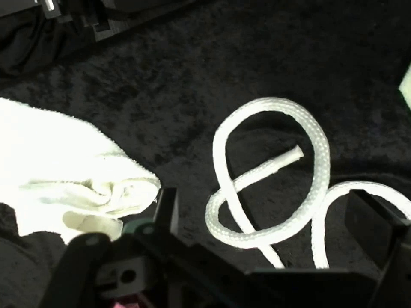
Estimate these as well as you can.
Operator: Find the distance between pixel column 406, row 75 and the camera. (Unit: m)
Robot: Estimated at 0.283 m.
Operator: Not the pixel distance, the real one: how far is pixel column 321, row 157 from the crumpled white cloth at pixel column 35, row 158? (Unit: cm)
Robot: Roughly 31.2 cm.
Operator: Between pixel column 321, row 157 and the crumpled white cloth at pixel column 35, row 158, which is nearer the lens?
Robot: That would be pixel column 321, row 157.
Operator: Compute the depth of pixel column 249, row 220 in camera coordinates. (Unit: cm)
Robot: 36.0 cm, roughly.
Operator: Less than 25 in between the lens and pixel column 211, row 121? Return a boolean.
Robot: true
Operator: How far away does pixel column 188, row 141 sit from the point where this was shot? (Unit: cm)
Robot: Maybe 35.6 cm.
